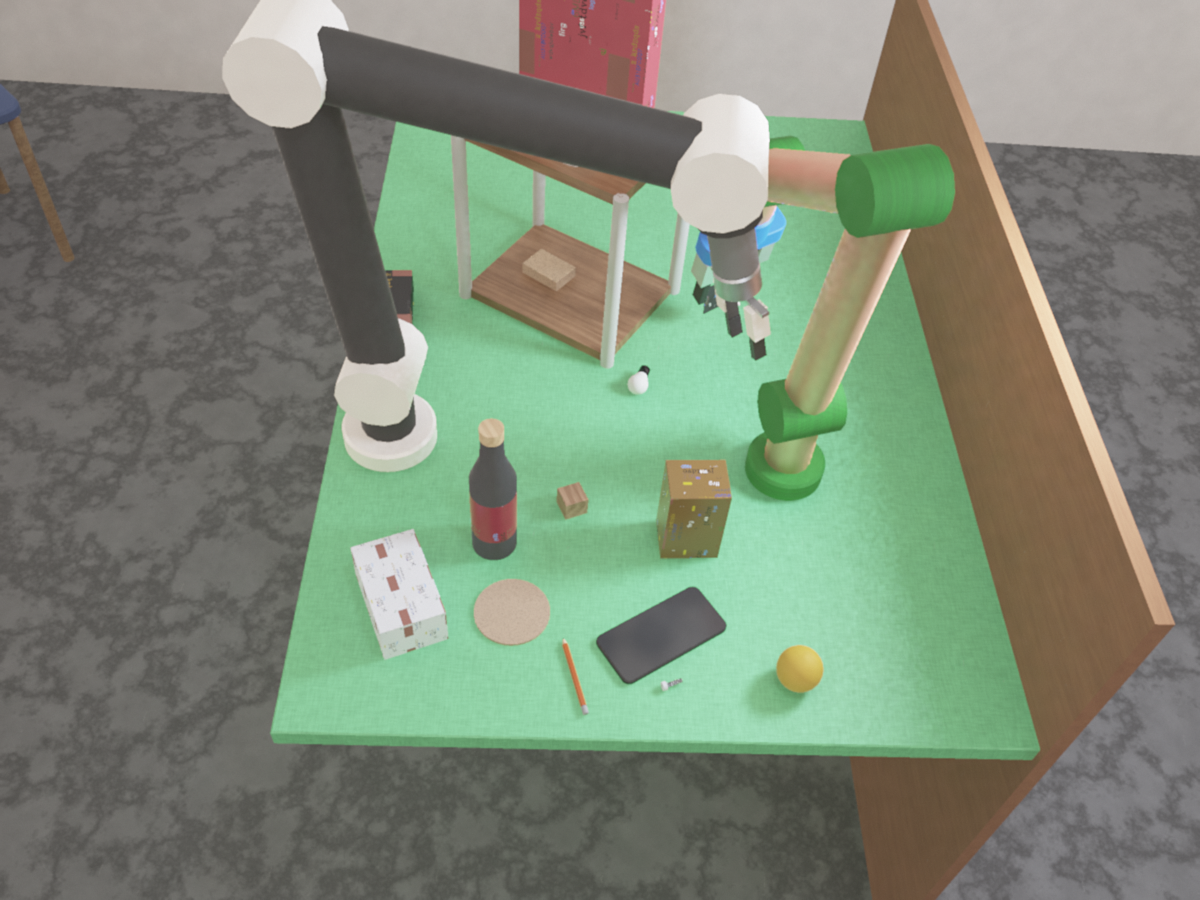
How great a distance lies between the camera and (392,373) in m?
1.411

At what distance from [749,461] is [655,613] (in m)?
0.278

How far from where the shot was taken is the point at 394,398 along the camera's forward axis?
1427 mm

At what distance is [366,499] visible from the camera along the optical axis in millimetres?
1501

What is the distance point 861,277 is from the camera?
1211 millimetres

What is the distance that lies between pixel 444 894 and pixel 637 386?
973mm

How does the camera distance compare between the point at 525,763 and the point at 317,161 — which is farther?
the point at 525,763

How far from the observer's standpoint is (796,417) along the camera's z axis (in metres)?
1.425

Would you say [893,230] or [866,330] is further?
[866,330]

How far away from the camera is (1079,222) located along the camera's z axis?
10.758 ft

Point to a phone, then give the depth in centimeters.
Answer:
(660, 634), 138.0 centimeters

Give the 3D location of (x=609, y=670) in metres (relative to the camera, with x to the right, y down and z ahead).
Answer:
(0.012, 0.272, 1.352)

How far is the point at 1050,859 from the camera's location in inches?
79.41

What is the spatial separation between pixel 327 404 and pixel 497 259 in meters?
0.978

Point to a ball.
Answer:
[799, 668]

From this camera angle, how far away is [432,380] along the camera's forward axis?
1.652 metres

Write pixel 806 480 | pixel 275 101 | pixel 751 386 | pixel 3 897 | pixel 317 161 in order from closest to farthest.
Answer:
pixel 275 101 < pixel 317 161 < pixel 806 480 < pixel 751 386 < pixel 3 897

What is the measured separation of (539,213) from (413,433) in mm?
523

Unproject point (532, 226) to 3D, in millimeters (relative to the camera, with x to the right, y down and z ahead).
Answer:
(-116, -386, 1889)
